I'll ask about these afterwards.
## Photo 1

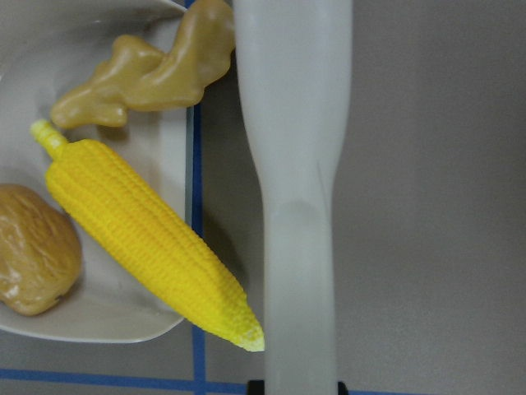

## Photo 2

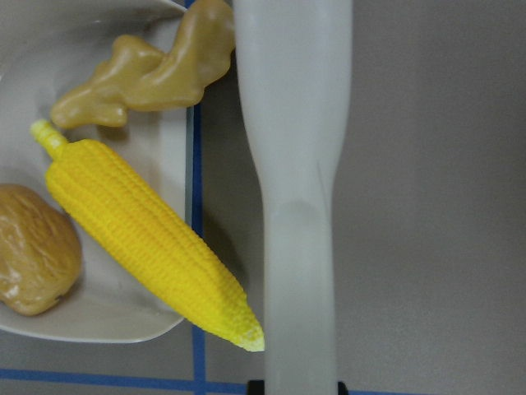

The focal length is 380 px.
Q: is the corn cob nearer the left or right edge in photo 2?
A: left
